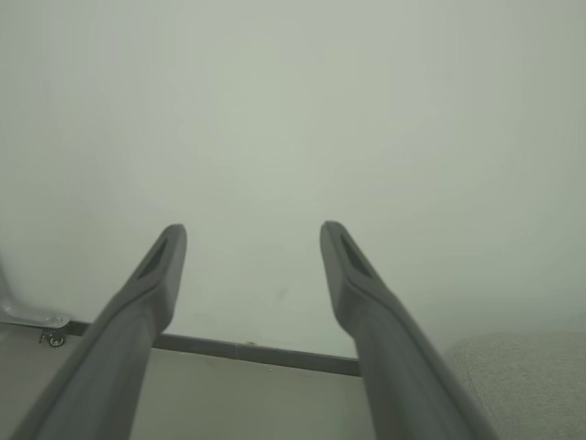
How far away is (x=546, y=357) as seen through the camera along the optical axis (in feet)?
1.261

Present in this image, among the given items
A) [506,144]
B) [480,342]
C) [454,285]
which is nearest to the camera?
[480,342]

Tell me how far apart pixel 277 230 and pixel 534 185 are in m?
0.432

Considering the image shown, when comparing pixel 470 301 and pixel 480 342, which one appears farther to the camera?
pixel 470 301

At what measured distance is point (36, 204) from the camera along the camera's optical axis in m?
0.735

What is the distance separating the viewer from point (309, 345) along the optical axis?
80.0 centimetres

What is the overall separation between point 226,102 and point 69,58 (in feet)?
1.062

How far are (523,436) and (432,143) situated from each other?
1.411 ft

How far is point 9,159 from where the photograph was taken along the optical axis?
70.3 centimetres

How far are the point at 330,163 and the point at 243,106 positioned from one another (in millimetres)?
183

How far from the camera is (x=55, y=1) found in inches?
22.61

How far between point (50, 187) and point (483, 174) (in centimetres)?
87.2

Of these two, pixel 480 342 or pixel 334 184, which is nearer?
pixel 480 342

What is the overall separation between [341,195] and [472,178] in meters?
0.210

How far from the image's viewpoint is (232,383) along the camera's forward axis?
770mm

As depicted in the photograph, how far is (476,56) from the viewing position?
1.819 ft

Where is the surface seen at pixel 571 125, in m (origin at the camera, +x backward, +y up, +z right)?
(-0.573, 0.138, 0.410)

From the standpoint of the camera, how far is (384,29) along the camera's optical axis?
0.553m

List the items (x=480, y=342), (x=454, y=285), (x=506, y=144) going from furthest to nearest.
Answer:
1. (x=454, y=285)
2. (x=506, y=144)
3. (x=480, y=342)

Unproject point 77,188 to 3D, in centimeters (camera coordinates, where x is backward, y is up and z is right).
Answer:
(-70.8, 7.5, -48.3)

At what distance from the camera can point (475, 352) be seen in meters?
0.417

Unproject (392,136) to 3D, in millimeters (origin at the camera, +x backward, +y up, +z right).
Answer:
(-607, 136, 160)

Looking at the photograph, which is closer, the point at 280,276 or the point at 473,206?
the point at 473,206
